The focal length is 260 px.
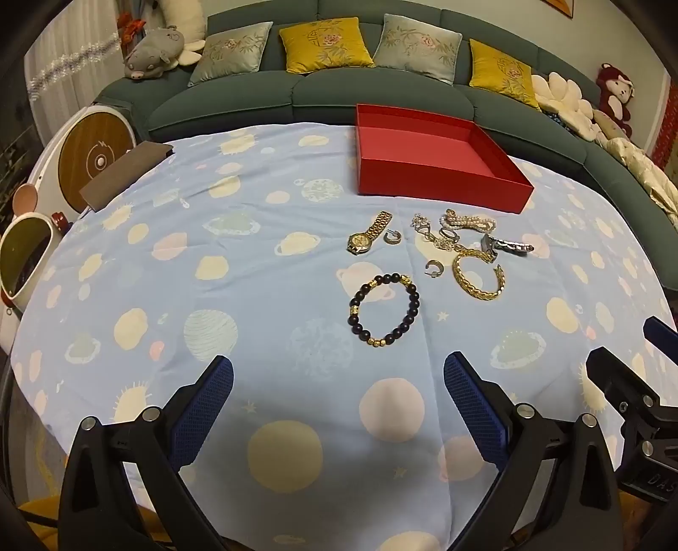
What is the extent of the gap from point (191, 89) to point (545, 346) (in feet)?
4.935

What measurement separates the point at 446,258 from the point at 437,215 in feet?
0.223

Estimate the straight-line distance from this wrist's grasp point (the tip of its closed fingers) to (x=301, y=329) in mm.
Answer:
78

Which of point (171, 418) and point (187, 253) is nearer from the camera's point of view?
point (171, 418)

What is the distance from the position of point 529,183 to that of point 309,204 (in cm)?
29.9

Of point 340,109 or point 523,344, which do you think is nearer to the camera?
point 523,344

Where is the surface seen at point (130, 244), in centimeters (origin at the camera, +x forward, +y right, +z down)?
(25.5, -27.0, -5.1)

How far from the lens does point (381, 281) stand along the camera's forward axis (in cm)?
22.8

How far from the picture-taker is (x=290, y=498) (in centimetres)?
12.7

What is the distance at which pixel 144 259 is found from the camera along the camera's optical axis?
24.0 cm

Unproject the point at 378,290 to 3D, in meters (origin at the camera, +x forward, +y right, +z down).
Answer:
(0.225, 0.032, 0.005)

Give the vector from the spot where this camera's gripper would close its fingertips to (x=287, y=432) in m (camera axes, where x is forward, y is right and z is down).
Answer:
(0.025, -0.036, 0.066)

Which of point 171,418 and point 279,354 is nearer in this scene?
point 171,418

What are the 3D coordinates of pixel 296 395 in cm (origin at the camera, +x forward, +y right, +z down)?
(17.2, -3.1, 7.8)

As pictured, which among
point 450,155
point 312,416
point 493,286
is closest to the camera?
point 312,416

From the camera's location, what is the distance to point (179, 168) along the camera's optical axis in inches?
14.12

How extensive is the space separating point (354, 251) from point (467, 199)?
0.174 meters

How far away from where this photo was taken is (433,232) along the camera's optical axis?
271 mm

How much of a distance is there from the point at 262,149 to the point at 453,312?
0.377m

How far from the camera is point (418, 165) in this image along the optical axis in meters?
0.265

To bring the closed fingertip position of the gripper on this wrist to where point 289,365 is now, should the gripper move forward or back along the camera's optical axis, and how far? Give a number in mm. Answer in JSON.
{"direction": "forward", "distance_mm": 54}

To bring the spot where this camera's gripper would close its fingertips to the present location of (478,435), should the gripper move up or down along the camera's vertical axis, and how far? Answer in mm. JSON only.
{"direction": "down", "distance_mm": 19}

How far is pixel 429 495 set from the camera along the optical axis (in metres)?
0.127

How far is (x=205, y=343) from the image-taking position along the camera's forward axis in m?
0.190

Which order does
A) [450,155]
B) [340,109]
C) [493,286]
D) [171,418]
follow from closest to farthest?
[171,418] → [493,286] → [450,155] → [340,109]

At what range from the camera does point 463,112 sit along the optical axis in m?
0.772

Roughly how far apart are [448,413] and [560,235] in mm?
330
